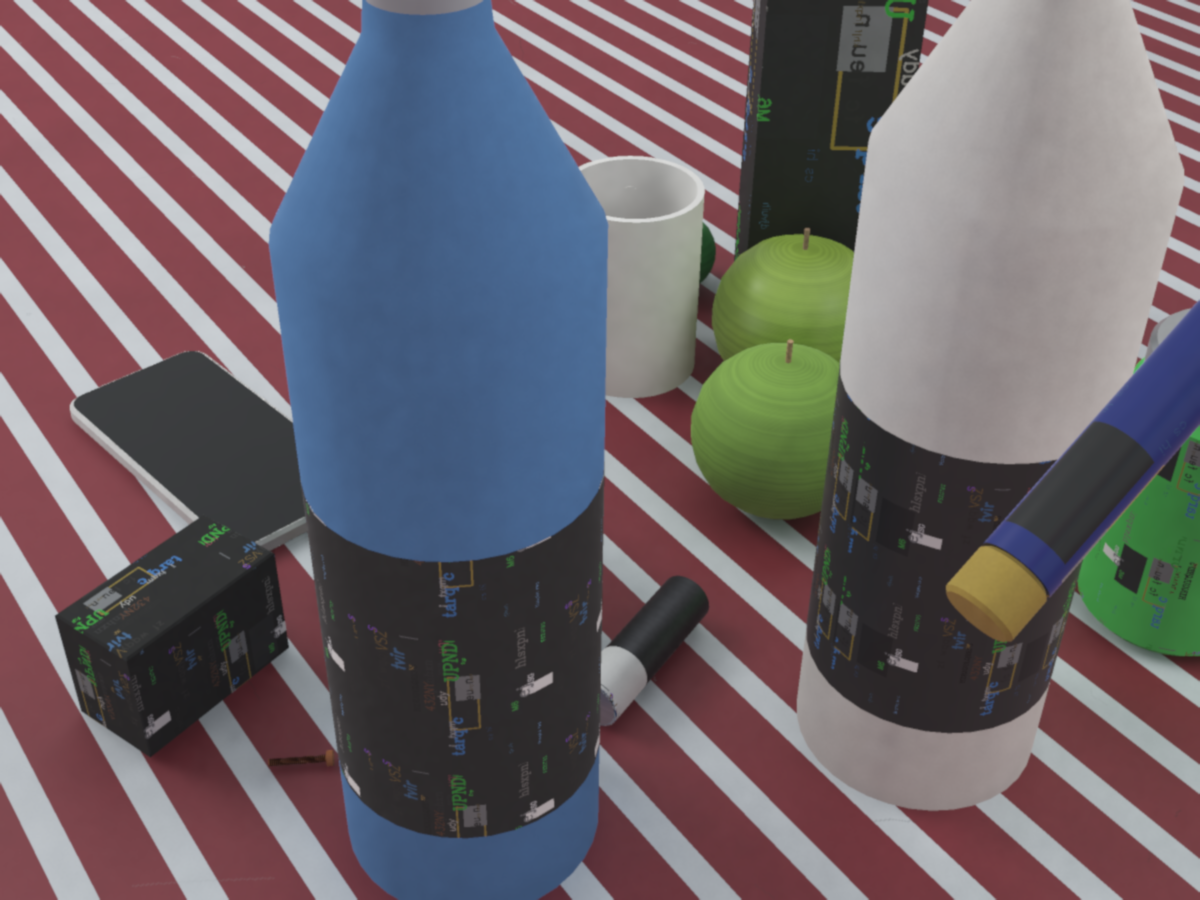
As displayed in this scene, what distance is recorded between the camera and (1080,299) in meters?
0.413

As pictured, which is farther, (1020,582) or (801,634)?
(801,634)

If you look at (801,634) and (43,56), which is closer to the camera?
(801,634)

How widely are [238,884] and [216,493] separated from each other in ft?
0.671

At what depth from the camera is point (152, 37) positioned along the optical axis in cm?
109.3

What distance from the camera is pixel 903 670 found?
502 millimetres

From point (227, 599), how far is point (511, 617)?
0.172m

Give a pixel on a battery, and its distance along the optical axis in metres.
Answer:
(648, 643), 0.576 metres

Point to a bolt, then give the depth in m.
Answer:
(301,760), 0.549 m

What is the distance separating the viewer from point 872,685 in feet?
1.685

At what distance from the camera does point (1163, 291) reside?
2.710ft

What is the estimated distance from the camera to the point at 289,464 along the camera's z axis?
0.681 metres

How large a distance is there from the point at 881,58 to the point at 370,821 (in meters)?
0.414

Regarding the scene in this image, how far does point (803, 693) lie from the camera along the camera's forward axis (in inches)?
22.01

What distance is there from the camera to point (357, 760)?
18.72 inches

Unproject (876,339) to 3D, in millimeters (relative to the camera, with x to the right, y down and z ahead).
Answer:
(81, -33, 447)

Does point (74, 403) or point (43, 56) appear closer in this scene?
point (74, 403)

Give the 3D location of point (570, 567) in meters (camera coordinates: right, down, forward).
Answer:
(-0.008, 0.033, 0.431)

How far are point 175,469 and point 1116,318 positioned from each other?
421mm
